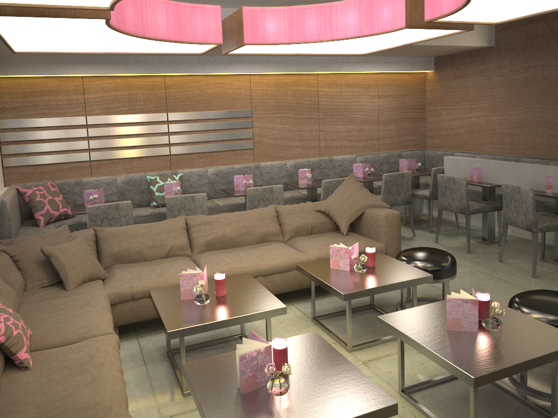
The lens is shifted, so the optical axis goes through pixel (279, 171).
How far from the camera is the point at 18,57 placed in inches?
195

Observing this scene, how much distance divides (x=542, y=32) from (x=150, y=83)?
14.7 ft

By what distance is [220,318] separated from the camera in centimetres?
255

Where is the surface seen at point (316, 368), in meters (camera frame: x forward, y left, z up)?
(2.01, -0.16, -0.82)

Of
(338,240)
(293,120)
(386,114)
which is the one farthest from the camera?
(386,114)

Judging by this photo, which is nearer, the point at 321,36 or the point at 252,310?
the point at 252,310

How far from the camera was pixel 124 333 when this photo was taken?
3357 millimetres

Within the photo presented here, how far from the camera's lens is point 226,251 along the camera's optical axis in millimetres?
3843

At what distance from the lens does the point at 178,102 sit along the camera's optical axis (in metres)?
5.81

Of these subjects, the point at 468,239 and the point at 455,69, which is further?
the point at 455,69

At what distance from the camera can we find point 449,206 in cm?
498

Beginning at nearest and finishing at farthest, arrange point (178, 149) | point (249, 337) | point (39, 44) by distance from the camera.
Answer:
point (39, 44), point (249, 337), point (178, 149)

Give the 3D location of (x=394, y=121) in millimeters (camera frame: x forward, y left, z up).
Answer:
(7055, -1696, 734)

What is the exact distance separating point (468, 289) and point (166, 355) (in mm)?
2393

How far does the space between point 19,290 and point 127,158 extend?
2.83m

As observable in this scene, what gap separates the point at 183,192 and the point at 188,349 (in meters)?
2.89

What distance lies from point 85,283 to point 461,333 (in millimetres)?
2360

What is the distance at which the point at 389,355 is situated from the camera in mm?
2900

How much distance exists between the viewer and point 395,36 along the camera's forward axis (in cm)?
290

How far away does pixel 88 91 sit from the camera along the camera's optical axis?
5405mm

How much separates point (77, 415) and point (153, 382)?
0.97 m

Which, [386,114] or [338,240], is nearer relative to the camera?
[338,240]

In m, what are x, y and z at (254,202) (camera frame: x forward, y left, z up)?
(4.73, 0.24, -0.31)
